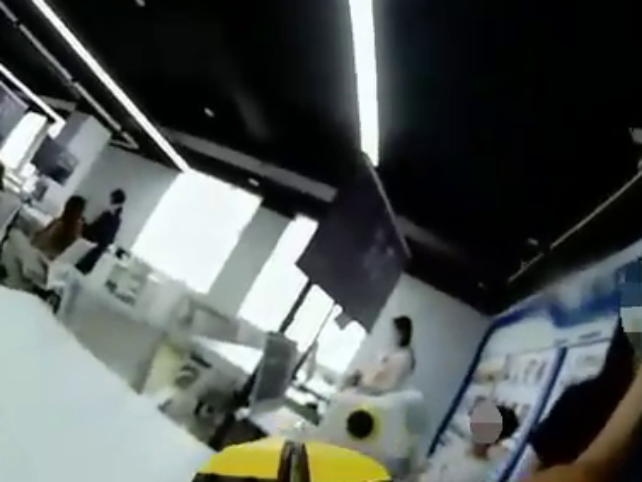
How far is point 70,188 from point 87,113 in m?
1.346

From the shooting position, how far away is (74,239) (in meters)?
2.638

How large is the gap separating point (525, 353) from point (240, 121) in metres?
3.813

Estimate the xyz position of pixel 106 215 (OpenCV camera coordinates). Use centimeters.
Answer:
(-207.2, -28.8, 306.4)

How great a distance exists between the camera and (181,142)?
4.662 metres

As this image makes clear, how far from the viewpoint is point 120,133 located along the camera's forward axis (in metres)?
5.552

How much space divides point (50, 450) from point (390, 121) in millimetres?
2925

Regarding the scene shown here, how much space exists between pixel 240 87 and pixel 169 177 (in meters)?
2.947

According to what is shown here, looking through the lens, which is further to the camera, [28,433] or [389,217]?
[389,217]

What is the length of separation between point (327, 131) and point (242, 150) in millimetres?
1529

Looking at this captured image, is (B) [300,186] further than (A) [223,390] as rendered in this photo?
Yes

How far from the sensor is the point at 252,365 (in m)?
2.414

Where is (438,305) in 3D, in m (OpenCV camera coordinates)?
(1.561, 0.831, 4.547)

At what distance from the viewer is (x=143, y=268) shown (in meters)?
4.231

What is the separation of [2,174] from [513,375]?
459.7cm

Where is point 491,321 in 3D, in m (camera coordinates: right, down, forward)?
(2.287, 1.018, 4.353)

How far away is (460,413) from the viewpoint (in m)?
3.415

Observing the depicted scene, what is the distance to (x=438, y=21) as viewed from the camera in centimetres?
173.8

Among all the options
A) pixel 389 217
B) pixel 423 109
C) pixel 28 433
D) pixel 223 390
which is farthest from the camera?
pixel 423 109

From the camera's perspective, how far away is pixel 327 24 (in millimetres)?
2216

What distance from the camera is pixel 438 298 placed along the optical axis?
4582 millimetres

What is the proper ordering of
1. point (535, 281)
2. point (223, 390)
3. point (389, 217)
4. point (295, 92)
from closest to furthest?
1. point (389, 217)
2. point (223, 390)
3. point (295, 92)
4. point (535, 281)

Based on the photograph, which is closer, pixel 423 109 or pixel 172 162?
pixel 423 109
